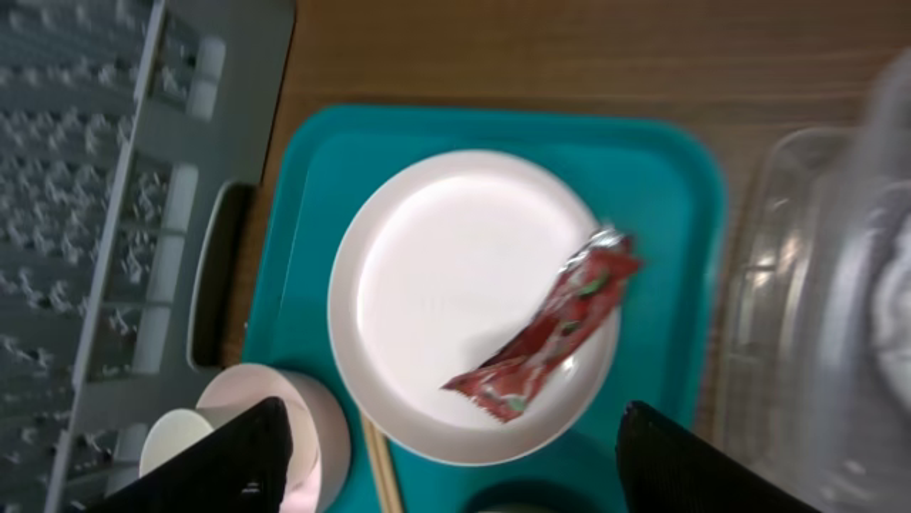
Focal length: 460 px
1. Are my fingertips within 40 centimetres of the plate at (466, 232)?
A: No
B: Yes
B
